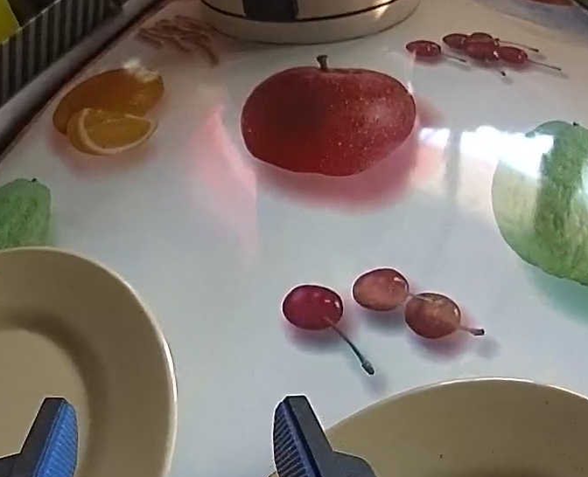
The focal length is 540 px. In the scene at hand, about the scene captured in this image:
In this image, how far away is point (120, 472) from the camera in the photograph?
139mm

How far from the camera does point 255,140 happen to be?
9.57 inches

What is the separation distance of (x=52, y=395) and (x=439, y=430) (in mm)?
125

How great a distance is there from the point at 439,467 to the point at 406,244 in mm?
87

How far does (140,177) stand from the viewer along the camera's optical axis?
0.774 ft

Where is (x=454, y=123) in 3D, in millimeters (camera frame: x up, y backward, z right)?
(53, -238, 76)

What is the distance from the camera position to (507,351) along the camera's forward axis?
6.63 inches

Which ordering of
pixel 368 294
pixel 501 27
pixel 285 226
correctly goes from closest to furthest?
pixel 368 294 < pixel 285 226 < pixel 501 27

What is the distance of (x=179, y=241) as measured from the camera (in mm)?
211

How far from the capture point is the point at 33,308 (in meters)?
0.182

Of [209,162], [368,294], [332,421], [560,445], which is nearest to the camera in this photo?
[560,445]

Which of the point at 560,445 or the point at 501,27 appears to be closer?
the point at 560,445

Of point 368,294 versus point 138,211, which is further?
point 138,211

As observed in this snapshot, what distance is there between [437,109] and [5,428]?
0.227m

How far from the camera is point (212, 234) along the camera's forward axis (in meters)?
0.211

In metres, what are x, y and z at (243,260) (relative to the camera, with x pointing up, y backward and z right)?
(-0.008, -0.202, -0.019)

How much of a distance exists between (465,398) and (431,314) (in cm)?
4.2

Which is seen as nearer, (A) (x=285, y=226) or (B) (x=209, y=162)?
(A) (x=285, y=226)

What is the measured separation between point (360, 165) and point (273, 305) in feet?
0.247

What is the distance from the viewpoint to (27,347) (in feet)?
0.578

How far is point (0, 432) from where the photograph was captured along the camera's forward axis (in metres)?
0.156

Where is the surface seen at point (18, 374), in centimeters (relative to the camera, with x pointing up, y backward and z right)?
(-4.9, -16.9, -9.7)

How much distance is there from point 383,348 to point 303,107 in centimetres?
13.0
